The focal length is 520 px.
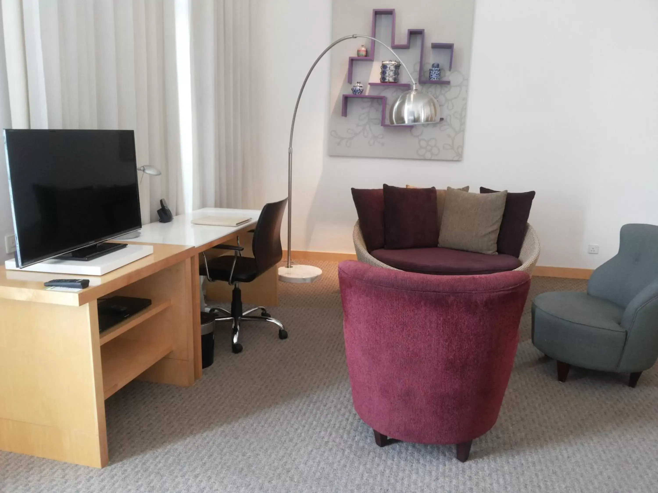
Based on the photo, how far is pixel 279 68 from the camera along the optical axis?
4.81 m

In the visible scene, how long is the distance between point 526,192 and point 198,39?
2717mm

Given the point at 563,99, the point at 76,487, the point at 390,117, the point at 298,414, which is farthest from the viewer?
the point at 563,99

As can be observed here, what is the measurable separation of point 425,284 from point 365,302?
243 mm

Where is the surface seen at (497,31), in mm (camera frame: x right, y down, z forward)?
(1462, -1867, 4477)

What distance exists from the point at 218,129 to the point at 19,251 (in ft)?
8.11

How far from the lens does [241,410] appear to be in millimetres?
2381

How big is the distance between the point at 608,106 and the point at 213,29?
336cm

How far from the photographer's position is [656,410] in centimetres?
247

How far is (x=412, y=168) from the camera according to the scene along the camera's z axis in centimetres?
480

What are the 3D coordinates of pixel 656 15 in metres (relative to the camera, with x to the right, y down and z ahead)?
(2.71, -1.91, 4.27)

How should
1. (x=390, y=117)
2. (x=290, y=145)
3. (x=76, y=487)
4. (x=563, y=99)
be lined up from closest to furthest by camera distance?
(x=76, y=487) < (x=390, y=117) < (x=290, y=145) < (x=563, y=99)

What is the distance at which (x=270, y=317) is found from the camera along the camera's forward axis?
10.9ft

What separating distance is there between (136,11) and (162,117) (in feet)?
2.12

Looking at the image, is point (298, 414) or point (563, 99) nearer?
point (298, 414)

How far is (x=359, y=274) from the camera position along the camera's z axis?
70.9 inches

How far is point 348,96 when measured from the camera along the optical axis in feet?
15.0

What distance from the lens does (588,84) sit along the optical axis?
4.46 meters

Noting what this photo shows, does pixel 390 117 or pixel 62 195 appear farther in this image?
pixel 390 117

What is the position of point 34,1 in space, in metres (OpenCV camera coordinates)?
(-1.25, -1.04, 2.20)

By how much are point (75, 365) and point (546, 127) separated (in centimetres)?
420

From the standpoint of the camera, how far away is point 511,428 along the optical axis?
228 centimetres

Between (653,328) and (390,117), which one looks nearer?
(653,328)
